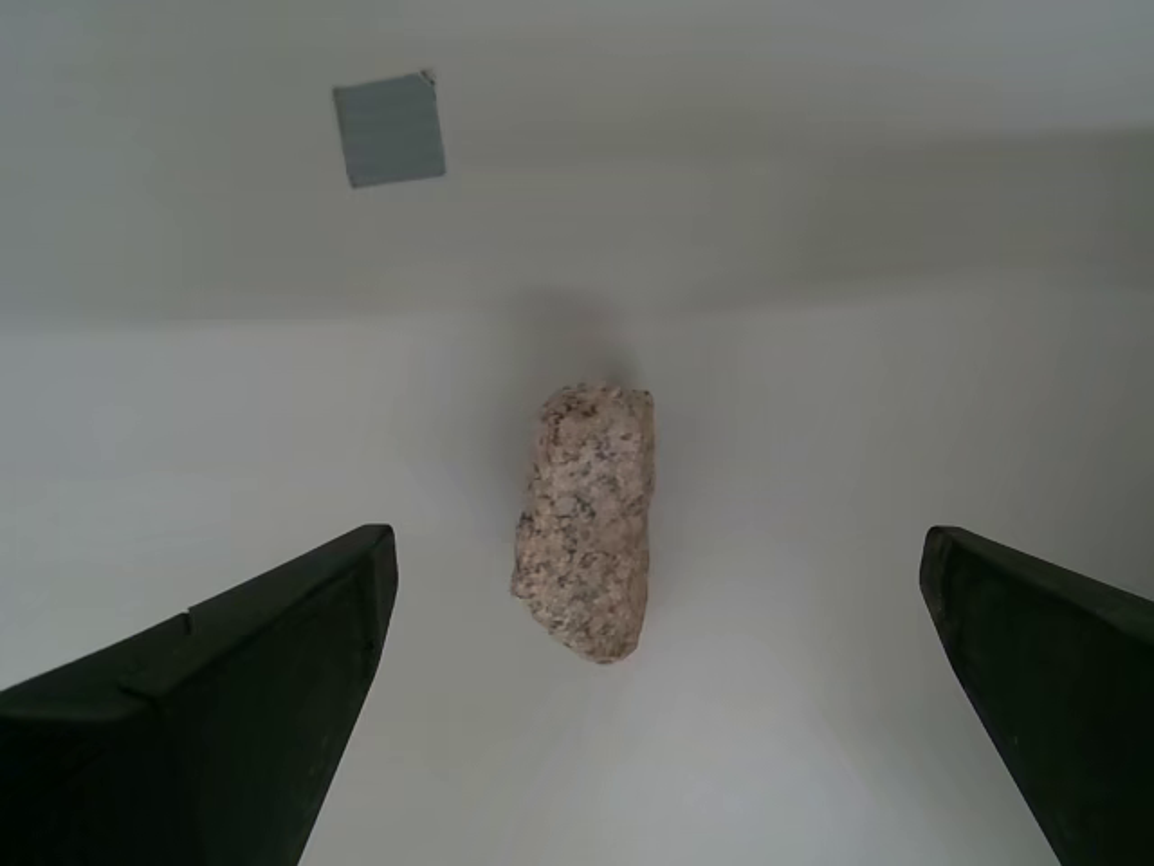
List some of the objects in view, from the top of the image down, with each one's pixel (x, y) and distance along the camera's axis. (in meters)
- gray tape square: [390, 128]; 0.163 m
- speckled granite stone: [583, 543]; 0.144 m

